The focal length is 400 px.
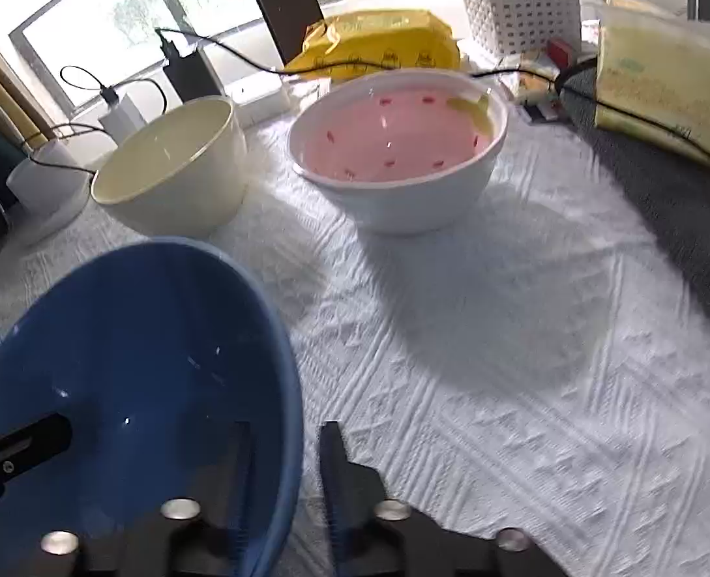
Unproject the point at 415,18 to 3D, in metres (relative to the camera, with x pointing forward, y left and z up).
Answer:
(0.291, -0.063, 0.234)

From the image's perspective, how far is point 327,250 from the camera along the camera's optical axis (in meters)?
0.233

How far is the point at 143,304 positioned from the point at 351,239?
0.122 meters

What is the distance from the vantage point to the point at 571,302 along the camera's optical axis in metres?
0.176

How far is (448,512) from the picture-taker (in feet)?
0.443

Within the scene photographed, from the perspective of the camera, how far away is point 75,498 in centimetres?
13.6

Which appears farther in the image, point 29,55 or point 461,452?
point 29,55

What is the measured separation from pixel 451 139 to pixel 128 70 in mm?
1983

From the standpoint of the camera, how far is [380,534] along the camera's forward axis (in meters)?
0.071

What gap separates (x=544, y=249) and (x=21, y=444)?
26.3 cm

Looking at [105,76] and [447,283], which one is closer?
[447,283]

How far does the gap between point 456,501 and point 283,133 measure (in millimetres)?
308

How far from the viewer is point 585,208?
0.207 metres

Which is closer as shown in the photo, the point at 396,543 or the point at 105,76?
the point at 396,543

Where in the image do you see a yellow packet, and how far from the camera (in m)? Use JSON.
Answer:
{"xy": [382, 52], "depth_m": 0.289}

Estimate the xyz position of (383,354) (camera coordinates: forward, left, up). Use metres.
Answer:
(0.184, -0.014, -0.030)

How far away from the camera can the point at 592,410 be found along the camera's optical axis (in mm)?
143

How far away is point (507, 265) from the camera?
0.197 m

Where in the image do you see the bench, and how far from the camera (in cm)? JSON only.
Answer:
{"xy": [519, 391], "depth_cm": 15.8}
